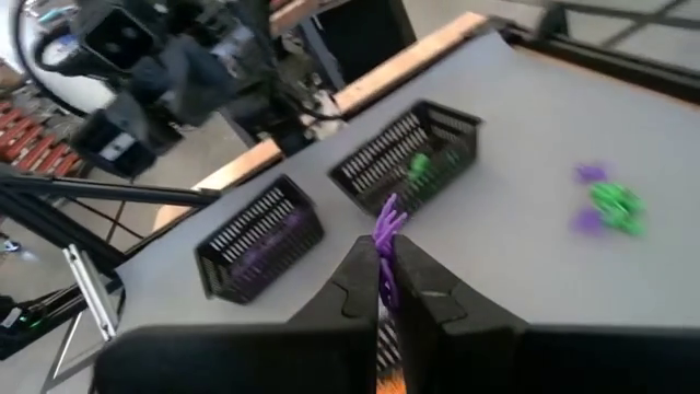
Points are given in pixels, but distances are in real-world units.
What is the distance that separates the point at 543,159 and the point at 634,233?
0.111 meters

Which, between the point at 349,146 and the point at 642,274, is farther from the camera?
the point at 349,146

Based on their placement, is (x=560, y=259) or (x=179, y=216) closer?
(x=560, y=259)

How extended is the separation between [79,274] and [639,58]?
77.2cm

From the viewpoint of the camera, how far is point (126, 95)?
283 millimetres

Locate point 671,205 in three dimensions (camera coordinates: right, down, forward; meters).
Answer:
(0.248, 0.009, 0.268)

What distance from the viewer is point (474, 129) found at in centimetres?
36.0

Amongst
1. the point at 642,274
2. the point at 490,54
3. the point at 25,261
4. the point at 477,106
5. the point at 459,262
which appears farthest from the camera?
the point at 25,261

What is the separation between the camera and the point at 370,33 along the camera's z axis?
2477mm

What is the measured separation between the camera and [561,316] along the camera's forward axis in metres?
0.255

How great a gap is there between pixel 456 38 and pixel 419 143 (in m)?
0.262

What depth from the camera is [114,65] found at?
272 mm

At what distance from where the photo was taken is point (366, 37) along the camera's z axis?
2.480 meters

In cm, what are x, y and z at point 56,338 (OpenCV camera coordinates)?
(-48.9, 24.4, 58.6)

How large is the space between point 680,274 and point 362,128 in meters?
0.412

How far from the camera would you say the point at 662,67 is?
1.116 feet

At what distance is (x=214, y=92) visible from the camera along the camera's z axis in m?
0.272
